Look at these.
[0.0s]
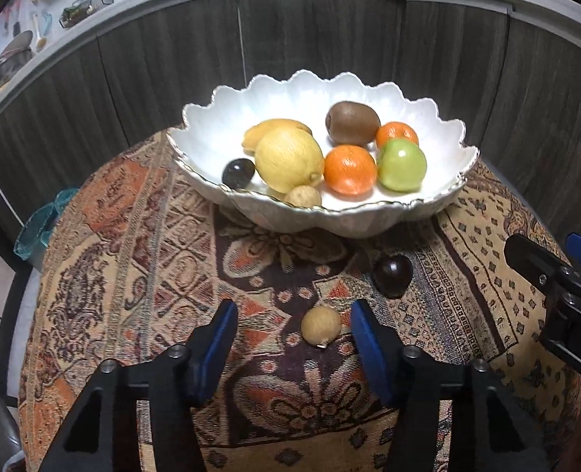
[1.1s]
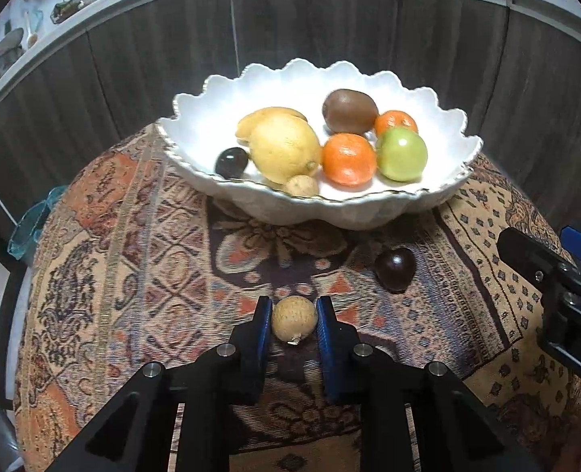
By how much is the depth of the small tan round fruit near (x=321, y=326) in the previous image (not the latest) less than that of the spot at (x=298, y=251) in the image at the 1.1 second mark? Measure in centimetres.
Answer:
4.1 cm.
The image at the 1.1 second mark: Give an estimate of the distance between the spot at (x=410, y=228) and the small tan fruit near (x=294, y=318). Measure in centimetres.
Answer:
12.3 cm.
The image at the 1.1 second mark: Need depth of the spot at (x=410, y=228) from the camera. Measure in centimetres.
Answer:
17.7 cm.
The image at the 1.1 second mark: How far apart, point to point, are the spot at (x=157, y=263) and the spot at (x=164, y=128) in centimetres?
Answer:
10.4 cm.
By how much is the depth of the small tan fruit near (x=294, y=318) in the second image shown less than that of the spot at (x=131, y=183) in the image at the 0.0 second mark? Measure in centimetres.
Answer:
14.4 cm.
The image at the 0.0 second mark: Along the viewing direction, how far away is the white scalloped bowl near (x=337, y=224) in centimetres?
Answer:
13.2 cm.
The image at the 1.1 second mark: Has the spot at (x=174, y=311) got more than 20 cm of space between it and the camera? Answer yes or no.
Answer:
No.
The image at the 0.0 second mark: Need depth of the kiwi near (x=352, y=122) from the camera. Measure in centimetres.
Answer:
22.7 cm.
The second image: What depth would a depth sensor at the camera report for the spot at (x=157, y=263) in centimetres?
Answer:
16.2 cm.
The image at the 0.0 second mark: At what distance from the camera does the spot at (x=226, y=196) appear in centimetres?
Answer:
14.8 cm.
